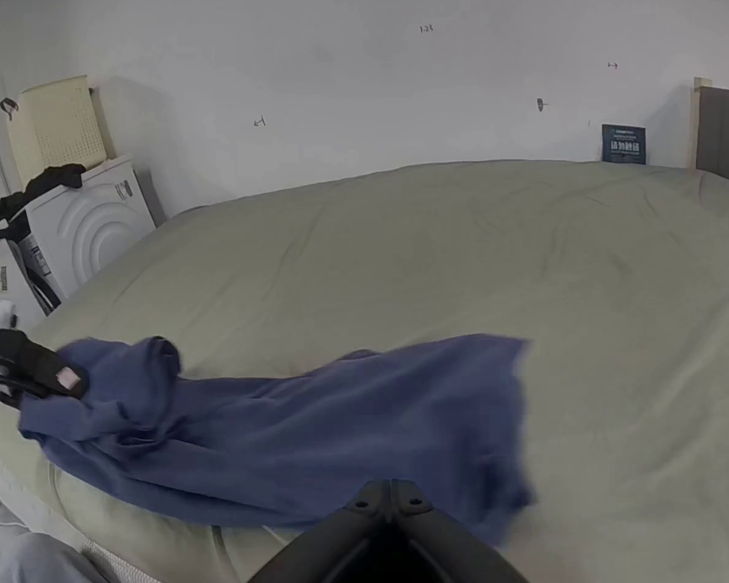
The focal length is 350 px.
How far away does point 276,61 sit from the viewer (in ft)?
3.482

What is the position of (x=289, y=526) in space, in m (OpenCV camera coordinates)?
(-0.051, 0.147, 0.183)

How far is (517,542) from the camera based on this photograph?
151 millimetres

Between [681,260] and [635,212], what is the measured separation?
0.615 ft

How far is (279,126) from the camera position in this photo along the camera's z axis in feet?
3.906

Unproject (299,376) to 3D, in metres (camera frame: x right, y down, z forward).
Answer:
(-0.063, 0.079, 0.317)

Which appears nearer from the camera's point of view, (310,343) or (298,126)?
(310,343)

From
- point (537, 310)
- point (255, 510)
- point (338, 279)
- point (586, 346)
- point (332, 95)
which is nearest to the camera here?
point (255, 510)

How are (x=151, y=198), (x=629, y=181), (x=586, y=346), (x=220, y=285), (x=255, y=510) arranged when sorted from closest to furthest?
(x=255, y=510), (x=586, y=346), (x=220, y=285), (x=629, y=181), (x=151, y=198)

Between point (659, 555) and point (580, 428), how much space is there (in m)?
0.110

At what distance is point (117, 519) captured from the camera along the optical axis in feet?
0.674

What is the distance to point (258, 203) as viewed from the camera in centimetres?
106.5

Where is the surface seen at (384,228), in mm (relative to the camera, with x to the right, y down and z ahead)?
(33, -109, 595)

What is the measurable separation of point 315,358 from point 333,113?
3.459ft

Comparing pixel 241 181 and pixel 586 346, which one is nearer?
pixel 586 346

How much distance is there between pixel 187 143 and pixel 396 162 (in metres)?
0.891

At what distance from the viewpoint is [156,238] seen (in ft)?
3.444

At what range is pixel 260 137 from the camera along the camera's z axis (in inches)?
48.30

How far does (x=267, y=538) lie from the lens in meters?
0.182

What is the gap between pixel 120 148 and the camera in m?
1.346

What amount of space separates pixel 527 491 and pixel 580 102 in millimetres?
1222

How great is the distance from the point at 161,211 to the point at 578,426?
1788mm

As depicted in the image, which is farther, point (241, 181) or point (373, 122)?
point (241, 181)
